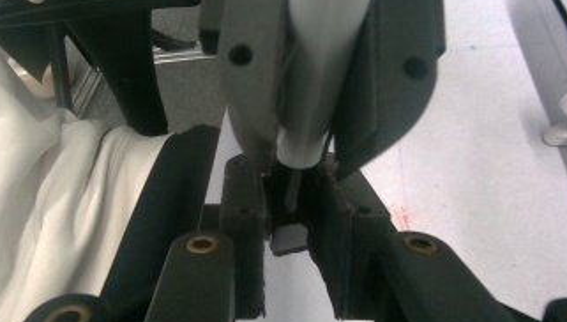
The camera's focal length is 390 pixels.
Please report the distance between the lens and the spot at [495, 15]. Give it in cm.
26.3 cm

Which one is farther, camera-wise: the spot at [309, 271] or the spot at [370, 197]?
the spot at [309, 271]

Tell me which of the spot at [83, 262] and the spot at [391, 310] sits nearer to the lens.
the spot at [391, 310]

